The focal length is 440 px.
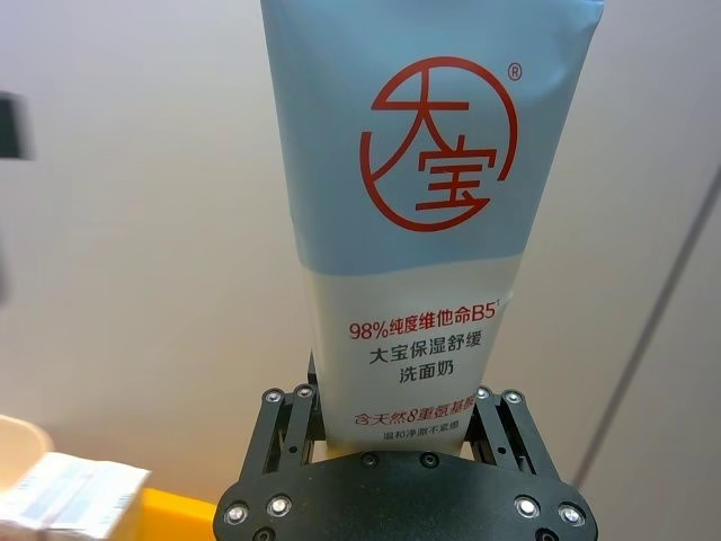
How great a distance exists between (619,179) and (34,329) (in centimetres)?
45.2

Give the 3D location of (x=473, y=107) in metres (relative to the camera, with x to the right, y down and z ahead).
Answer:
(0.023, -0.033, 0.090)

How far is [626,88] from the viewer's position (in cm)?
28.2

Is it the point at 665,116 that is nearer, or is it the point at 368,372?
the point at 368,372

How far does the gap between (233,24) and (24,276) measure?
0.25 meters

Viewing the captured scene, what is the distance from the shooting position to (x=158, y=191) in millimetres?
317

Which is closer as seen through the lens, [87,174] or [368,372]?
[368,372]

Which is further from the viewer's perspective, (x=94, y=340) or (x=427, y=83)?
(x=94, y=340)

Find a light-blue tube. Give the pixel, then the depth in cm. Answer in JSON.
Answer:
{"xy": [424, 213], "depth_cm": 9.9}

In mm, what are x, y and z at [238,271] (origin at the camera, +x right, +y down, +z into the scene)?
(-92, 0, 329)

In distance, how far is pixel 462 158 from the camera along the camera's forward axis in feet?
0.31

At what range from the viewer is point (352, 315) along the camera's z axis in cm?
10.9

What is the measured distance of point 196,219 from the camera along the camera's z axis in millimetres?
321

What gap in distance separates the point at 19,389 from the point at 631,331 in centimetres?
48.7

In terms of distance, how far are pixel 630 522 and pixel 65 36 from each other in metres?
0.56

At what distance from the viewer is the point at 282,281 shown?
1.078ft

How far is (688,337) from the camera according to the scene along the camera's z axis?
0.32 m

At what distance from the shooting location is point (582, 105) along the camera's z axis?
286mm
